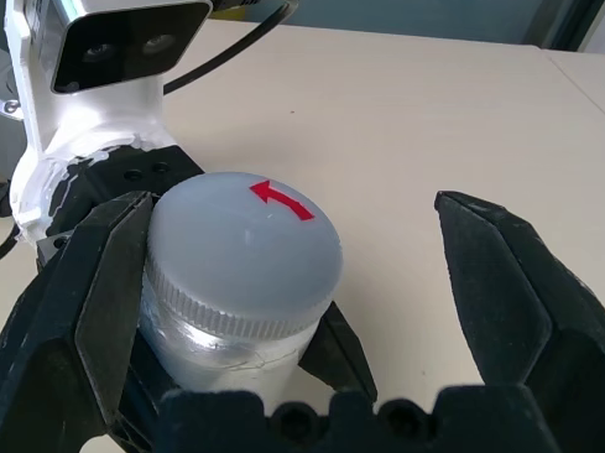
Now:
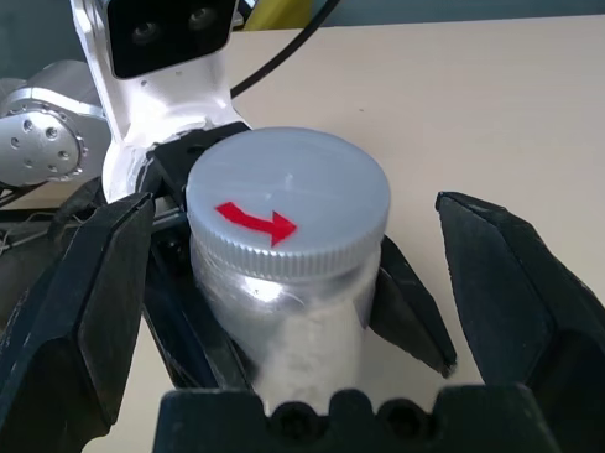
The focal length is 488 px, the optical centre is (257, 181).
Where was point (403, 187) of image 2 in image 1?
[323, 198]
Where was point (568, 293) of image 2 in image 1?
on the gripper
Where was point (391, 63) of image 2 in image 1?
[319, 68]
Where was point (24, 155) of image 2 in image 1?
out of view
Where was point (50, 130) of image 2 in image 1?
out of view
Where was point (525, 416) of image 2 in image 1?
on the gripper
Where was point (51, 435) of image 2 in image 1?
on the gripper
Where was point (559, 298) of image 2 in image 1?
on the gripper
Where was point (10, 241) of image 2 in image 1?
out of view
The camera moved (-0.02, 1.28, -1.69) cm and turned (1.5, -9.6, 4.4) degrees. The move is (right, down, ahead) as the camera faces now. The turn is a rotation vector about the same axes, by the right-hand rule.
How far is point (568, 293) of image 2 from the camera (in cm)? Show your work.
Match in image 1: it moves with the camera, so can't triangulate
Depth ≈ 8.1 cm
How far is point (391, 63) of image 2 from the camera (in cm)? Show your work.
Match in image 1: (319, 68)
Lens distortion: small
With the camera's turn undone = (319, 68) rotated by (-1.5, 9.6, -4.4) degrees = (395, 70)
Parallax in y = 70 − 63 = 7 px, too small to triangulate
Depth ≈ 58.8 cm
